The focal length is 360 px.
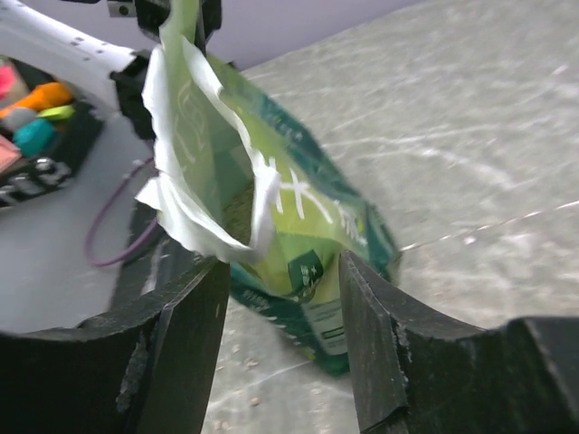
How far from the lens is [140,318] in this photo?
0.252 ft

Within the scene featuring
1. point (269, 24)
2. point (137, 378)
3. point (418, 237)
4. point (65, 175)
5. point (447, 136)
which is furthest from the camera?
point (269, 24)

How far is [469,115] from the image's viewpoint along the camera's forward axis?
1.311 ft

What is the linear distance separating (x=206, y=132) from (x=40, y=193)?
61.0 centimetres

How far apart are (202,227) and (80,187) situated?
59.2 centimetres

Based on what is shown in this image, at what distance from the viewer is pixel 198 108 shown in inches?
5.98

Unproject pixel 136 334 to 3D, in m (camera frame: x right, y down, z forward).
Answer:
(-0.030, 0.022, 0.065)

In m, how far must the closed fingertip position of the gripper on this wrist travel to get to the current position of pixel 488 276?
0.203

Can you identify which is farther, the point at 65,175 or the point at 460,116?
the point at 65,175

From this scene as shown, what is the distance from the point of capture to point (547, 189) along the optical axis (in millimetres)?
307

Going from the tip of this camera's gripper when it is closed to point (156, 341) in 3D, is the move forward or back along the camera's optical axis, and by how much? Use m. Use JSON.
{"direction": "back", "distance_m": 0.077}

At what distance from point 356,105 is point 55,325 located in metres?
0.460

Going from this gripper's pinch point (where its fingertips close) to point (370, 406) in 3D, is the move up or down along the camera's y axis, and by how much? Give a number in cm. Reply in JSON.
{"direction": "down", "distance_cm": 2.8}

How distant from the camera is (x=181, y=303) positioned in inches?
3.50

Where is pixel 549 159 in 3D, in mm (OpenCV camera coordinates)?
(235, -52, 326)

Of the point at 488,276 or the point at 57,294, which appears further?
the point at 57,294

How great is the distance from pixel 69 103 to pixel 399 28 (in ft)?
2.097

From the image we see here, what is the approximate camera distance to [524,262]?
273 millimetres

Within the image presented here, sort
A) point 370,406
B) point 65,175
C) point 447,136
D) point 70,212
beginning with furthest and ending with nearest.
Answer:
point 65,175
point 70,212
point 447,136
point 370,406

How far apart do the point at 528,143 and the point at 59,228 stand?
62.4cm

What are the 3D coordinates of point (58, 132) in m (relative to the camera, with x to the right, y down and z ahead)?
(-0.429, -0.149, 0.634)

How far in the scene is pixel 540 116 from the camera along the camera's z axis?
14.33 inches

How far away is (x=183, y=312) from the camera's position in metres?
0.088

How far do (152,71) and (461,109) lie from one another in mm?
376

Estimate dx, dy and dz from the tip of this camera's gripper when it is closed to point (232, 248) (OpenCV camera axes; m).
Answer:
(-0.014, -0.008, -0.039)

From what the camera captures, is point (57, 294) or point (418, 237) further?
point (57, 294)

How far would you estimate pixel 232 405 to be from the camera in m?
0.277
